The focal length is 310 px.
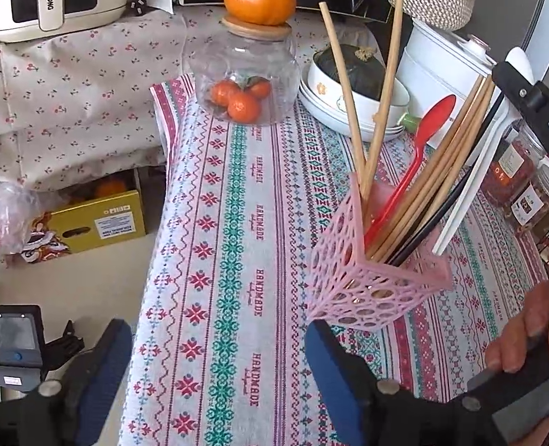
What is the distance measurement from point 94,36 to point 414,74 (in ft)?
1.572

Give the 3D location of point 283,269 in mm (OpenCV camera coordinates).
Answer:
(8, 40, 266)

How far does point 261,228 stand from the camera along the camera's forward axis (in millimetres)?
286

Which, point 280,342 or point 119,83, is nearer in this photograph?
point 280,342

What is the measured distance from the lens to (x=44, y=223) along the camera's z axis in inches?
17.14

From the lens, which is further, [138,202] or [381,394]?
[138,202]

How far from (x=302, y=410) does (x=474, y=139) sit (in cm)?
22.7

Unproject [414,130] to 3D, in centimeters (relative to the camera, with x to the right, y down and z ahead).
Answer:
(19.4, -12.6, 38.5)

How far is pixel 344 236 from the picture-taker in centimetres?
20.1

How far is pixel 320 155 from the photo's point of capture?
14.82 inches

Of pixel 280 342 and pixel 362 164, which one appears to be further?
pixel 280 342

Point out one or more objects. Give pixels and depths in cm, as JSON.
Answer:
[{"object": "red spoon", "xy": [417, 155], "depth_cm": 18.7}, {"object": "patterned tablecloth", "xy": [231, 282], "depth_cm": 24.7}, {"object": "squash", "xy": [363, 76], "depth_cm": 35.8}, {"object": "pink perforated utensil holder", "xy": [371, 264], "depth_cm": 17.0}, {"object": "white spoon", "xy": [476, 180], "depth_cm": 17.3}]

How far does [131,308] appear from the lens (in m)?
0.500

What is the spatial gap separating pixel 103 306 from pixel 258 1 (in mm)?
531

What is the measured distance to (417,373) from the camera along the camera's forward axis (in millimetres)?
236

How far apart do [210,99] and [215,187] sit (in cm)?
14.1

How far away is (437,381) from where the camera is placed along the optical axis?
9.24 inches

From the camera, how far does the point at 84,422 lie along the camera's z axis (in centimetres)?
5.6
